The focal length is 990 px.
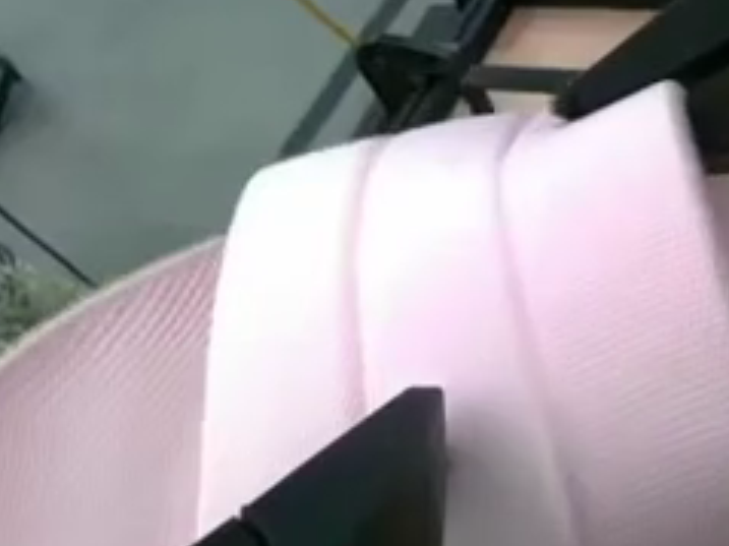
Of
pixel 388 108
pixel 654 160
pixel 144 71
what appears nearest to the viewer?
pixel 654 160

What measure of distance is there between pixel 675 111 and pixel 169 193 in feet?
7.062

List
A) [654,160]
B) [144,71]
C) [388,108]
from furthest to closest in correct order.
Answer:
1. [144,71]
2. [388,108]
3. [654,160]

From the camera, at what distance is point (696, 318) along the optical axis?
0.324ft

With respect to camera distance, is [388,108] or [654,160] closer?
[654,160]

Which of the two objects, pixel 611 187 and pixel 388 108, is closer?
pixel 611 187

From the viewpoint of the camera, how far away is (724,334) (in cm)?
9.8

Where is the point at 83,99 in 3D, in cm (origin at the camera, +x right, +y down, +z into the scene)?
(-69.1, -44.0, 261.4)

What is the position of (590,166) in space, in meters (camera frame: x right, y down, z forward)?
(0.026, -0.012, 0.110)

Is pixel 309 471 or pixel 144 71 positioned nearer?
pixel 309 471

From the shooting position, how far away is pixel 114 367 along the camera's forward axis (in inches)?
6.74

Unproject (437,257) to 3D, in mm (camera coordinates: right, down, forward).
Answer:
(9, -2, 115)

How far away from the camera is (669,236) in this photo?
10.2 centimetres

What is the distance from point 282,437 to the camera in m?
0.116

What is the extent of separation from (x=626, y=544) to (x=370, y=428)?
0.100ft

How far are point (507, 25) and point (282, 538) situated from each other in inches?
23.97

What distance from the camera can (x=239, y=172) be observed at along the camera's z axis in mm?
2138

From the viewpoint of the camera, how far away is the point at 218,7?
2586mm

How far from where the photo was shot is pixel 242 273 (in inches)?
5.03

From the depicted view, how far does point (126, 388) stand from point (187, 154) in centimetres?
213.9

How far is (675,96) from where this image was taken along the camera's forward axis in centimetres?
11.1

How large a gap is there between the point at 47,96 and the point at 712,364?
2.780 meters

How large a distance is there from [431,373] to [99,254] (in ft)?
7.090
